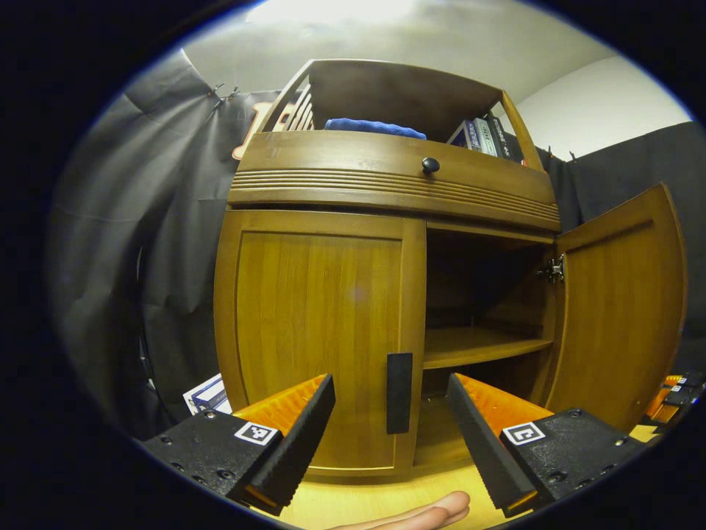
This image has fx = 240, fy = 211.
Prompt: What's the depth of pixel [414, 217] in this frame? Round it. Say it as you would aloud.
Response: twelve inches

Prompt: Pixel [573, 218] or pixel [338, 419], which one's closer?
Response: pixel [338, 419]

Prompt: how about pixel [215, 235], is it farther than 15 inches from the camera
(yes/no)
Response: yes

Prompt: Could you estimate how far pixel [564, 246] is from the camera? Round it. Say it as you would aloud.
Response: eleven inches

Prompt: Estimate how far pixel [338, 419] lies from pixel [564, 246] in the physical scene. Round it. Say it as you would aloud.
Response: nineteen inches

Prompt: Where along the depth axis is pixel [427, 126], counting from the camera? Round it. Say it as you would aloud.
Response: twenty-four inches

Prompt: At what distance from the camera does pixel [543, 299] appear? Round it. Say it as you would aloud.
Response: thirteen inches

